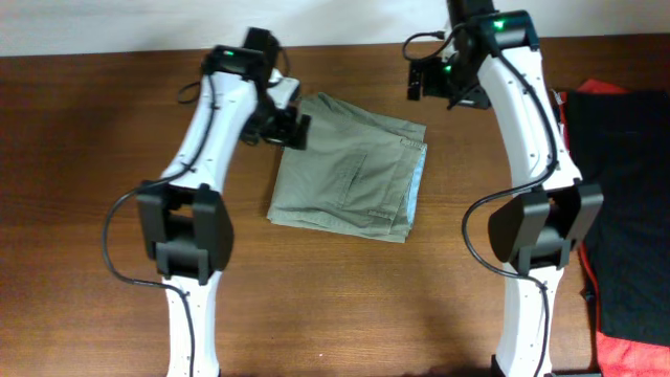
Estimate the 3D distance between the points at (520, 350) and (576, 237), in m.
0.186
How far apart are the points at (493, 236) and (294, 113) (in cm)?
38.6
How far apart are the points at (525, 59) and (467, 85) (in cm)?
15.0
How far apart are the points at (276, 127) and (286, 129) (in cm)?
1.6
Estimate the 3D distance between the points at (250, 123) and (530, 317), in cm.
49.9
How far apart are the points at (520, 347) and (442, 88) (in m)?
0.399
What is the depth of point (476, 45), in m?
0.597
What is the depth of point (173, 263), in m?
0.590
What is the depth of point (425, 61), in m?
0.785
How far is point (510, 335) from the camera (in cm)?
65.9
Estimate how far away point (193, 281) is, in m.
0.593
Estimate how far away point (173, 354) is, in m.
0.646
